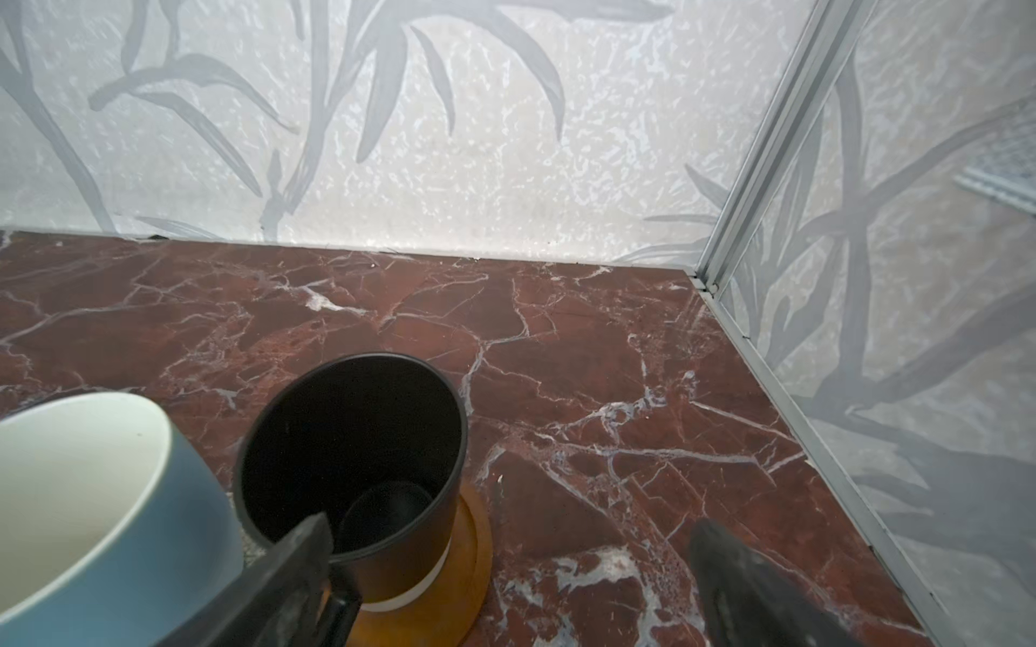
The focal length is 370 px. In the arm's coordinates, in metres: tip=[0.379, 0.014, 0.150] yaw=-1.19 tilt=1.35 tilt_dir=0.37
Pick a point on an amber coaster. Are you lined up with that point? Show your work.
Amber coaster: pixel (448, 588)
Going straight down, the gripper lands: below the picture
Offset right in the picture: about -0.020 m
Offset up in the picture: about 0.028 m
Picture right, in the arm's axes = (cos(yaw), sin(yaw)) = (cos(-1.19), sin(-1.19)) = (0.372, -0.928)
Picture up, in the arm's axes = (-sin(yaw), cos(yaw)) = (0.928, 0.372)
Move = offset right * picture right + offset up * picture up = -0.020 * (0.372, -0.928) + 0.028 * (0.928, 0.372) = (0.019, 0.029) m
Target = tip + move = (0.379, 0.014) + (0.019, 0.029) = (0.398, 0.043) m
Length of the move = sqrt(0.019^2 + 0.029^2) = 0.035 m
Lined up (within 0.02 m)? 0.035 >= 0.02, so no
